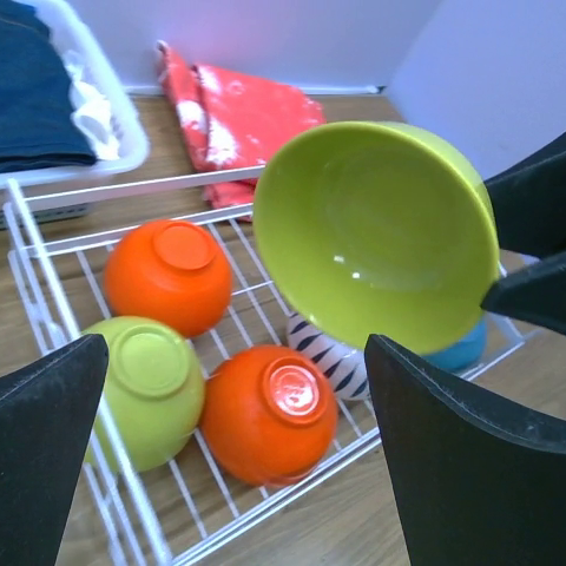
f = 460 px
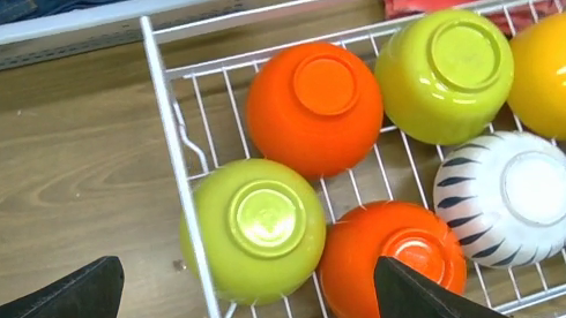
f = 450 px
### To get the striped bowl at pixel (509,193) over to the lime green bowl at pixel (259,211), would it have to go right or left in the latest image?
left

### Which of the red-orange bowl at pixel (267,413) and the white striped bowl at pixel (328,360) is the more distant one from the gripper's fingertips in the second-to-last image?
white striped bowl

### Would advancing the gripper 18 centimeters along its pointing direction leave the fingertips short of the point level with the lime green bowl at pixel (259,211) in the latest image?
No.

